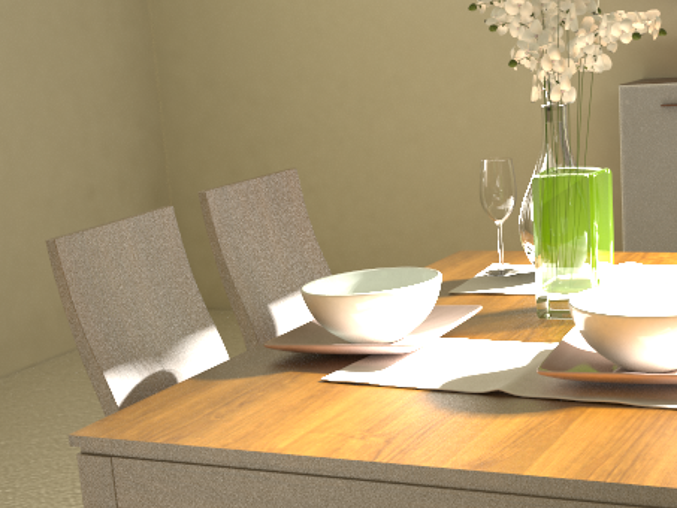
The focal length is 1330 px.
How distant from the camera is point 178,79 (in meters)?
6.40

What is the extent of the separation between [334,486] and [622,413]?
1.29 feet

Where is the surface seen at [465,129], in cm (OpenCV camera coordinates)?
(55, -54, 577)

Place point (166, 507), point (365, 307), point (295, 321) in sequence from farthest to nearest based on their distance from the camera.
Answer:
point (295, 321)
point (365, 307)
point (166, 507)

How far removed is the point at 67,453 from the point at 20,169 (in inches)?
64.2

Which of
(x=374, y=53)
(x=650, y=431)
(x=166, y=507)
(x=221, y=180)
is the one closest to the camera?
(x=650, y=431)

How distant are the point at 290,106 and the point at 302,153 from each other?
216 mm

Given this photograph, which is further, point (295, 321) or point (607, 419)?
point (295, 321)

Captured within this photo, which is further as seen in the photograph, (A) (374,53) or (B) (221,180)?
(B) (221,180)

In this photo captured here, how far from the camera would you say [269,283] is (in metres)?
2.70

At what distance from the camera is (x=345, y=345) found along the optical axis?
2.06 meters

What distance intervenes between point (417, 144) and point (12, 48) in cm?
175

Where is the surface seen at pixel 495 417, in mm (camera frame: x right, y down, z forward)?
(208, 217, 1741)

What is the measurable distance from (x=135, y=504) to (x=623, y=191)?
3658 mm

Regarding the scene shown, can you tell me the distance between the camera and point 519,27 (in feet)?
7.36

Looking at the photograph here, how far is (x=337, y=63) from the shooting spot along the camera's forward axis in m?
6.00

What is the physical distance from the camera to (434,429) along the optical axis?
1710mm

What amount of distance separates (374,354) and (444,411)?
35 centimetres

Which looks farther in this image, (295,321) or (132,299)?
(295,321)

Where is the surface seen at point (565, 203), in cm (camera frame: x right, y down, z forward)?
(38, -8, 223)

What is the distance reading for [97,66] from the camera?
19.9 ft

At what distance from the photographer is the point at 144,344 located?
222 cm

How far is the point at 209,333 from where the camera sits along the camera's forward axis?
2.39 metres
